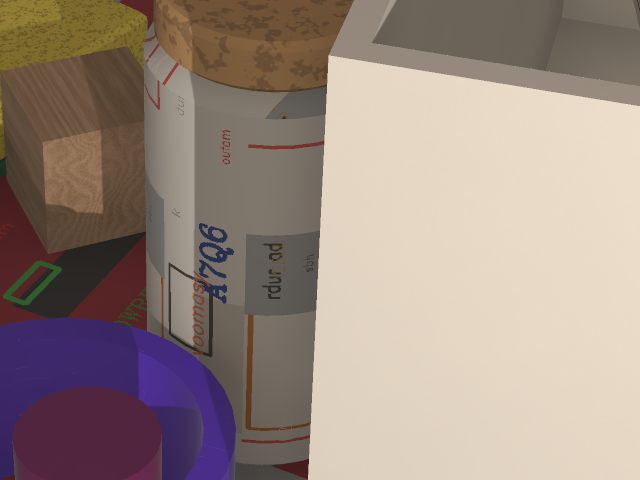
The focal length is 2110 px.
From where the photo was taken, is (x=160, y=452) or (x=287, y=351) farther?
(x=287, y=351)

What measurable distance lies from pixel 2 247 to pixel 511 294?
323 millimetres

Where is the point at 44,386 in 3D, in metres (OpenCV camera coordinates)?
(-0.077, 0.041, 0.589)

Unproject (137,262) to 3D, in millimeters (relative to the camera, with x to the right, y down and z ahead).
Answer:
(-59, 7, 685)

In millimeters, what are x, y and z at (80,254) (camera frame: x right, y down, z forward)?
(-78, 5, 687)

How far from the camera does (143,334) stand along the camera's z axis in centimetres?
58.1

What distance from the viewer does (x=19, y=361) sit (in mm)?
581

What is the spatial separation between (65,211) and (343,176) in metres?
0.301

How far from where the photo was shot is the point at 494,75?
373mm

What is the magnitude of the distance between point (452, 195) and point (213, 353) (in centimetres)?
20.5

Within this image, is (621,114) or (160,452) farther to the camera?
(160,452)

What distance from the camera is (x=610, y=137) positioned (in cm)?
37.2

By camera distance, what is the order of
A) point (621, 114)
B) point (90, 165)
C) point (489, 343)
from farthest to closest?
point (90, 165) → point (489, 343) → point (621, 114)

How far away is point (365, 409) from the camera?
42.3 centimetres

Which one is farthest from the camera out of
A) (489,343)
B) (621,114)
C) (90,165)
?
(90,165)

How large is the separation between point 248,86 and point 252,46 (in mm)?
11

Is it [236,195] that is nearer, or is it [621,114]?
[621,114]

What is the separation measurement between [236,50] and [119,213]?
0.176 metres

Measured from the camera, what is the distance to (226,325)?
1.883 ft

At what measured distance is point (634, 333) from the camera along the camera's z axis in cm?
39.6

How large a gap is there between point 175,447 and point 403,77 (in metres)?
0.233

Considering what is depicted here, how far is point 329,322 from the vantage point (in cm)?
41.2

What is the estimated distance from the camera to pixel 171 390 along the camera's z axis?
0.574 m
